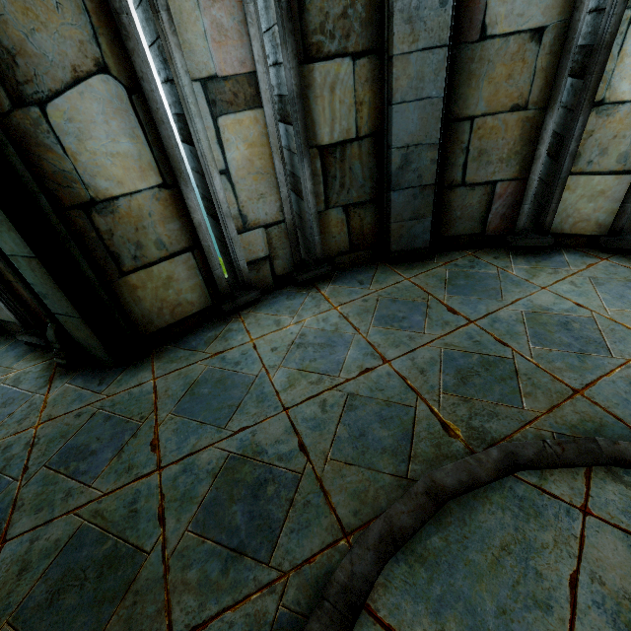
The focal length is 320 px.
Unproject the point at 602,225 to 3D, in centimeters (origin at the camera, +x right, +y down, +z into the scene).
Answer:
(313, -98, 344)

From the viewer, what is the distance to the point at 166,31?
222 cm

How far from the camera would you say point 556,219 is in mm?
3561

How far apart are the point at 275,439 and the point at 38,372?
106 inches

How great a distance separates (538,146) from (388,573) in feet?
12.6

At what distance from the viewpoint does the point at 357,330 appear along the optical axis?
3.04m

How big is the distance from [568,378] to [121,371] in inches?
149

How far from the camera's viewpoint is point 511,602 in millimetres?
1438

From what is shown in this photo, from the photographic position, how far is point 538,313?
2.90 meters

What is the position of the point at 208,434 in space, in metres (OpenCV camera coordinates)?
(-0.80, 0.88, 2.35)

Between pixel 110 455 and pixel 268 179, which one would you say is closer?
pixel 110 455

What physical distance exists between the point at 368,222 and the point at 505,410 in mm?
2400

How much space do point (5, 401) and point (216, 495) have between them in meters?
2.43

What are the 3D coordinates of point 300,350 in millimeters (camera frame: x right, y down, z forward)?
(-142, 325, 2928)

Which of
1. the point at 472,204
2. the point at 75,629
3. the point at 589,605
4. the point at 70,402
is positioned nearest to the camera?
the point at 589,605

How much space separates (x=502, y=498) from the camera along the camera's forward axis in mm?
1771

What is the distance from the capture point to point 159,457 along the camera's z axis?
225 cm

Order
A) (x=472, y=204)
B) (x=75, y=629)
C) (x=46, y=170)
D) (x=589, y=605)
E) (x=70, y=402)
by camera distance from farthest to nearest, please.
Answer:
(x=472, y=204) → (x=70, y=402) → (x=46, y=170) → (x=75, y=629) → (x=589, y=605)

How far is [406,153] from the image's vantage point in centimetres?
315

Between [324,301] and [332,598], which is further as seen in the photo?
[324,301]

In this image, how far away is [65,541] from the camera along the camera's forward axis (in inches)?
74.5

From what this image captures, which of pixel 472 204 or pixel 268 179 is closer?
pixel 268 179

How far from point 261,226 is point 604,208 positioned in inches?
143
